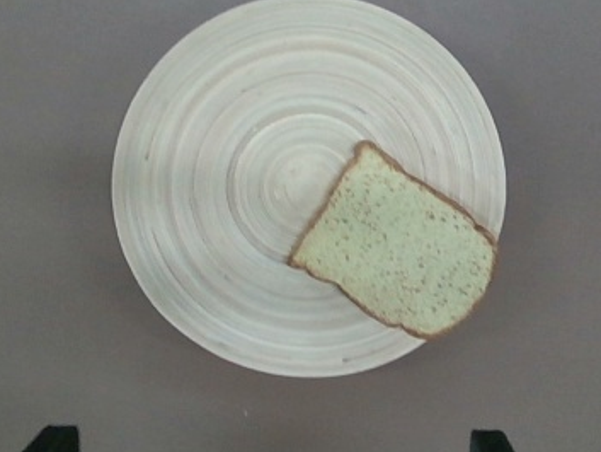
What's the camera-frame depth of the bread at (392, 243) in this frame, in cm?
51 cm
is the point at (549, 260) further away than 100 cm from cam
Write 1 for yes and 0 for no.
0
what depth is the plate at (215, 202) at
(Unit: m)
0.53 m
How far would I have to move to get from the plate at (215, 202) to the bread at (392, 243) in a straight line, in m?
0.14 m
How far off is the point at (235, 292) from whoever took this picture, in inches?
21 in
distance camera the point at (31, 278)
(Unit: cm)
56 cm
